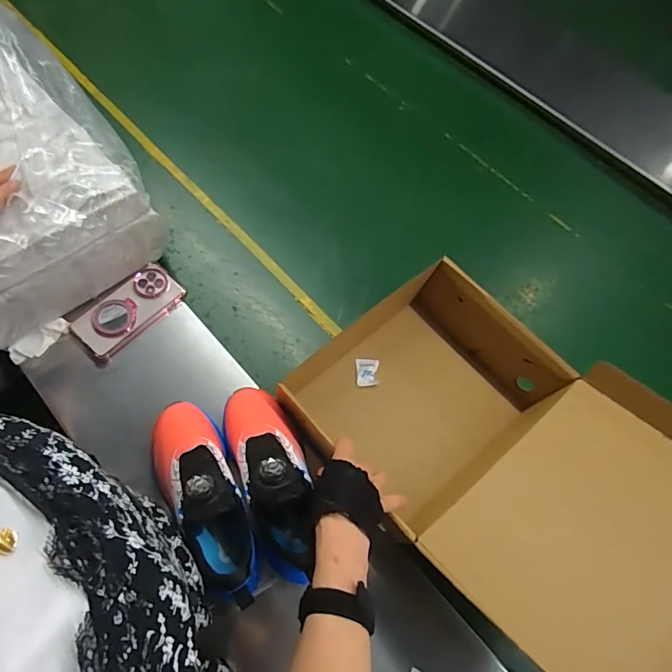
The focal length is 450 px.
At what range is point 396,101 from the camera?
925 millimetres

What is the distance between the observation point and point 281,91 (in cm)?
98.3

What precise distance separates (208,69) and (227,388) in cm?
79.8

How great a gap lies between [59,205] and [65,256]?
6.2 cm

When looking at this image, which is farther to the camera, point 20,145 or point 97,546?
point 20,145

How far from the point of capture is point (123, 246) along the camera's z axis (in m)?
0.612

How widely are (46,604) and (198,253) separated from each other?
1.993 feet

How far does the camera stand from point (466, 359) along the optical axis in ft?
2.346

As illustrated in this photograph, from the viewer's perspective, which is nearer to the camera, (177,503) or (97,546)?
(97,546)

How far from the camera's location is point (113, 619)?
205 millimetres

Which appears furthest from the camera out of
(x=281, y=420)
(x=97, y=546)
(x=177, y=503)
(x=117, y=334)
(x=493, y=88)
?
(x=493, y=88)

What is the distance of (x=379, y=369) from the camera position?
0.717m

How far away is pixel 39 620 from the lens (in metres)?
0.169

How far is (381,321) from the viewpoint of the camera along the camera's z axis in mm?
661

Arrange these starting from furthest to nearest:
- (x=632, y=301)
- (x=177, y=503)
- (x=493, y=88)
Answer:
1. (x=493, y=88)
2. (x=632, y=301)
3. (x=177, y=503)

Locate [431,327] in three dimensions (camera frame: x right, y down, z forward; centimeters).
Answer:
(14.3, -1.0, 72.2)

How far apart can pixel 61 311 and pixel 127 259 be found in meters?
0.119

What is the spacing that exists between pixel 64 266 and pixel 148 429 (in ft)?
0.786

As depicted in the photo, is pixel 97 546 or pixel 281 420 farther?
pixel 281 420

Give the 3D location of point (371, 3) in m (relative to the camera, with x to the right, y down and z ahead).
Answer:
(0.068, -0.727, 1.057)

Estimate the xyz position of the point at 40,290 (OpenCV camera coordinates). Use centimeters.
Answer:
(-38.3, -5.8, 54.0)

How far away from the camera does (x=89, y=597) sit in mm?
198

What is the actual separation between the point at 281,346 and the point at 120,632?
48.7cm
